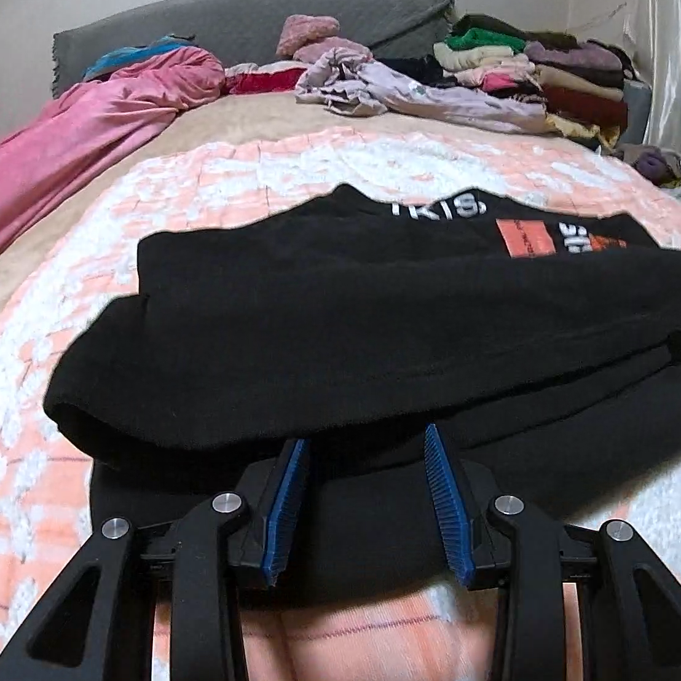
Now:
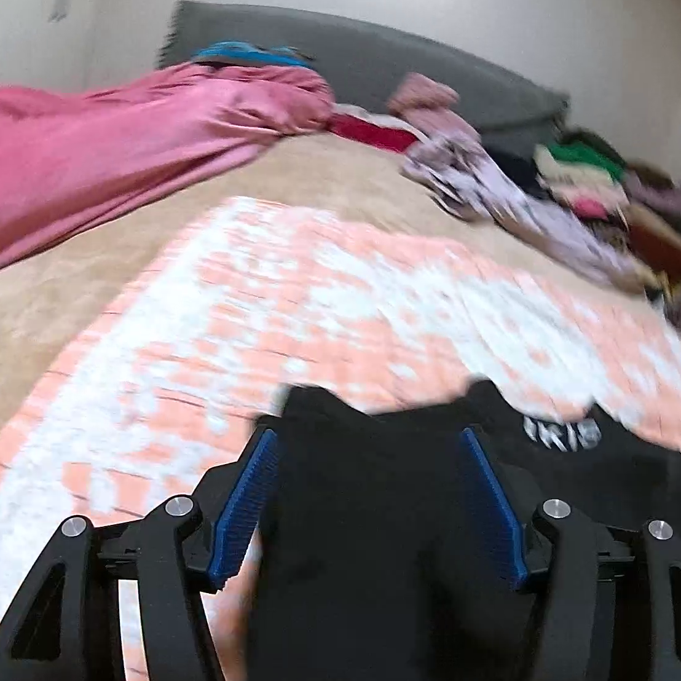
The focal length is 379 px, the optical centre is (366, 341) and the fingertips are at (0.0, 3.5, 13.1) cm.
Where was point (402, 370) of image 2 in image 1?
[275, 207]
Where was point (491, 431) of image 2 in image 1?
[348, 213]
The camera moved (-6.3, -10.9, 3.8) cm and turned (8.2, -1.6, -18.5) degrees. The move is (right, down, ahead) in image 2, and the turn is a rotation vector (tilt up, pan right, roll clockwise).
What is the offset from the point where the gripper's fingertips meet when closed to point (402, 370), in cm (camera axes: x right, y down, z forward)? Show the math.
Same point in image 1: (275, 207)
Lens distortion: too large to triangulate
Depth ≈ 28.4 cm
Right of the camera = (x - centre x) · depth / focal length = (402 - 366) · 28.4 / 379 = 2.7 cm
Down from the camera = (y - centre y) · depth / focal length = (370 - 341) · 28.4 / 379 = 2.2 cm
From the fingertips = (right, down, depth) - fingertips = (2.7, 2.2, 28.4) - (0.0, 3.5, 13.1) = (2.7, -1.3, 15.3) cm
Would the fingertips close on that exact spot? no
